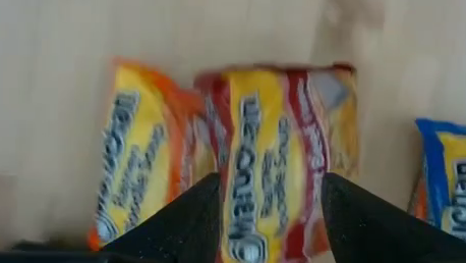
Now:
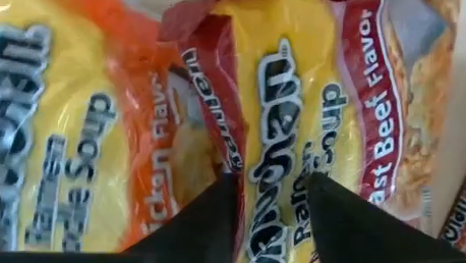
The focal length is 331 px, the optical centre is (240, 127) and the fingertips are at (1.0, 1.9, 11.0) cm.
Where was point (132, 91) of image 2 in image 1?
[175, 124]
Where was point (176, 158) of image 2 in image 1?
[193, 160]
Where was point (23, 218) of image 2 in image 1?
[113, 191]
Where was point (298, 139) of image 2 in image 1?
[260, 143]
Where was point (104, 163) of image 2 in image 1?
[157, 162]
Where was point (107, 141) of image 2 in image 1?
[160, 150]
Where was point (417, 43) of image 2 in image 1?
[332, 101]
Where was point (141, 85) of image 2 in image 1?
[180, 121]
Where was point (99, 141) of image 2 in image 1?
[156, 149]
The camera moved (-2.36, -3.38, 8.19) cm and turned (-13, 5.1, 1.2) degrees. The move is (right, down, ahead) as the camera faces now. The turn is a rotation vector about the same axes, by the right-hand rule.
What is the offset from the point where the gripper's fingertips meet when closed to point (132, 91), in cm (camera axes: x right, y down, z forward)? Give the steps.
Same point in image 1: (175, 124)
Lens distortion: small
Without the rotation = (175, 124) rotated by (13, -5.1, -1.2) degrees = (140, 48)
Parallax in y = 48 - 91 = -43 px
Pixels from centre = 48 - 127 = -79 px
Depth = (focal length × move down - pixels from centre × move ahead) / parallax = (331 × (-3.38) - (-79) × 8.19) / (-43) = (-1118.78 - (-647.01)) / (-43) = -471.77 / (-43) = 11.0 cm
Right of the camera = (x - centre x) × depth / focal length = (132 - 240) × 11.0 / 331 = -3.6 cm
Down from the camera = (y - centre y) × depth / focal length = (91 - 127) × 11.0 / 331 = -1.2 cm
Offset = (right, down, depth) - fingertips = (-3.6, -1.2, 11.0) - (1.0, 1.9, 11.0) = (-4.6, -3.1, 0.0) cm
Between the fingers? no
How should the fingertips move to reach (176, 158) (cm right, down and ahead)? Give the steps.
Same point in image 1: (193, 160)
Lens distortion: small
Without the rotation = (193, 160) rotated by (13, -5.1, -1.2) degrees = (162, 86)
Parallax in y = 86 - 158 = -72 px
Pixels from centre = 86 - 127 = -41 px
Depth = (focal length × move down - pixels from centre × move ahead) / parallax = (331 × (-3.38) - (-41) × 8.19) / (-72) = (-1118.78 - (-335.79)) / (-72) = -782.99 / (-72) = 10.9 cm
Right of the camera = (x - centre x) × depth / focal length = (176 - 240) × 10.9 / 331 = -2.1 cm
Down from the camera = (y - centre y) × depth / focal length = (158 - 127) × 10.9 / 331 = 1.0 cm
Offset = (right, down, depth) - fingertips = (-2.1, 1.0, 10.9) - (1.0, 1.9, 11.0) = (-3.1, -0.9, -0.1) cm
Between the fingers? maybe
